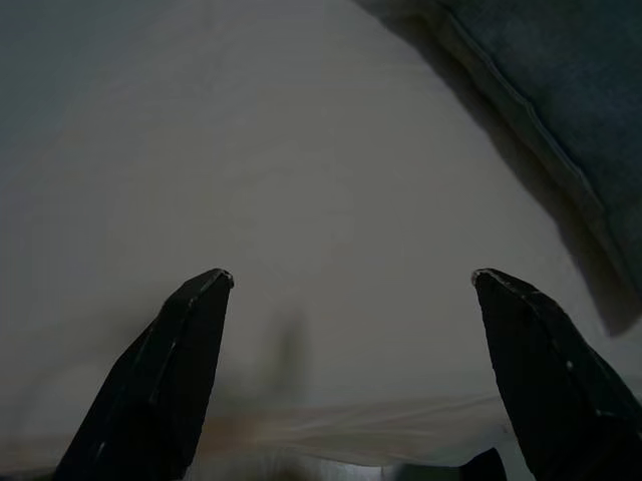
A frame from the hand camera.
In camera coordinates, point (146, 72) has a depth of 38.1 centimetres.
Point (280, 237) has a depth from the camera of 30.0 centimetres.
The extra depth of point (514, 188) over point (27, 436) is 8.7 centimetres.
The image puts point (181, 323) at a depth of 7.9 centimetres.
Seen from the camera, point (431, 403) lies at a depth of 26.9 centimetres.
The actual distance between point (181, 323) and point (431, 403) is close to 23.3 centimetres.
